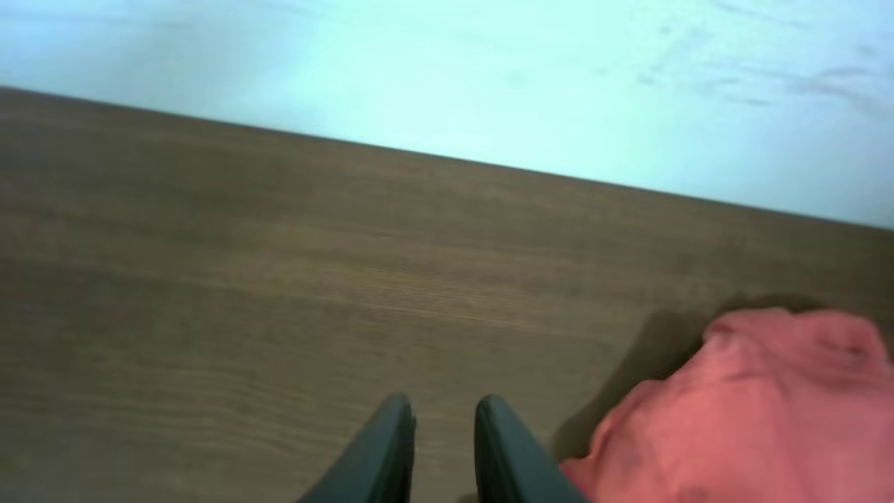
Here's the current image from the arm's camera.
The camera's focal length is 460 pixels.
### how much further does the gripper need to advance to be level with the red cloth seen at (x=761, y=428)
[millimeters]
155 millimeters

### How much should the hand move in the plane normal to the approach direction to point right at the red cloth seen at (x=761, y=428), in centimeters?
right 21.3 centimeters, down 16.3 centimeters

